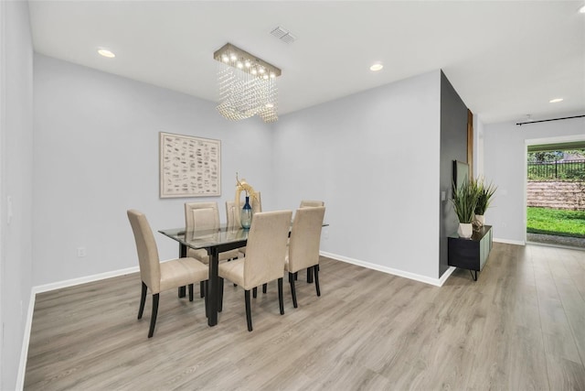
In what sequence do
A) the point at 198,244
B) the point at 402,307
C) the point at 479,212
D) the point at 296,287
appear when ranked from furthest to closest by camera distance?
1. the point at 479,212
2. the point at 296,287
3. the point at 402,307
4. the point at 198,244

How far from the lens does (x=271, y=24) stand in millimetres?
2264

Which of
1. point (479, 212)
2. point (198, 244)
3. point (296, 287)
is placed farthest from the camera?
point (479, 212)

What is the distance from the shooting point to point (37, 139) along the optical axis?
2.78m

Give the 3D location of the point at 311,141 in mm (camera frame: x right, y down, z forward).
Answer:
(336, -966, 4574)

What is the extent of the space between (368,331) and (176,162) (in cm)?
334

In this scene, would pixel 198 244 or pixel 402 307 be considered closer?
pixel 198 244

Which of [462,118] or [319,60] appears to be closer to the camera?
[319,60]

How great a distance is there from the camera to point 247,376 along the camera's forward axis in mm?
1626

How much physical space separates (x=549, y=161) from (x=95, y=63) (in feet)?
28.2

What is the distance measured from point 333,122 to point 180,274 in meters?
3.23

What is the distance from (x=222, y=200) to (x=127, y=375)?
303cm

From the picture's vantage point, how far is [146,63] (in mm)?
2996

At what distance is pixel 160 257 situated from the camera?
3.73m

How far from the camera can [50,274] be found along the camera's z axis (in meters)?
2.89

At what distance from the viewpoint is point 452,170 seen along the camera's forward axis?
11.7ft

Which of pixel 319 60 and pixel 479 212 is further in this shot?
pixel 479 212

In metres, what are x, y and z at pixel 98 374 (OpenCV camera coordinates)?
(-1.23, 1.14, 1.62)

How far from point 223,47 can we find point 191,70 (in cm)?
77

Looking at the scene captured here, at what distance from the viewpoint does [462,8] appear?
204 centimetres

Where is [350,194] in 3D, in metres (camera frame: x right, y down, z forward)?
(0.90, -0.01, 3.98)

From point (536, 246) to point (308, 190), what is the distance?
468 cm

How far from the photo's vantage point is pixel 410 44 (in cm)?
255
